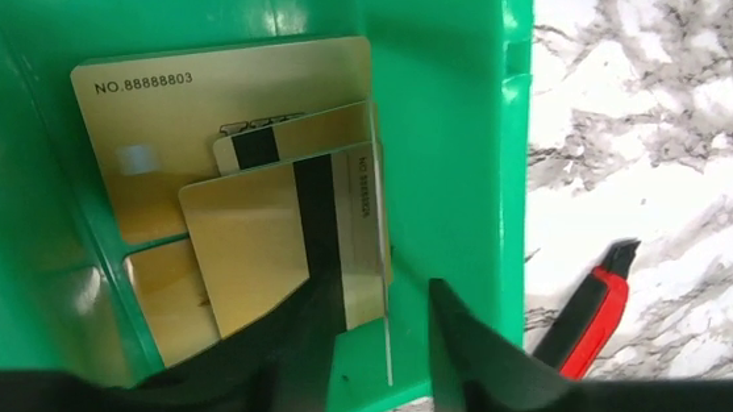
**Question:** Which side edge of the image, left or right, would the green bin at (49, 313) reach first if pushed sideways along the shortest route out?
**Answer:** left

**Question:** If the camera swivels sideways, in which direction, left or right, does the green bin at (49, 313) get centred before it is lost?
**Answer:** left

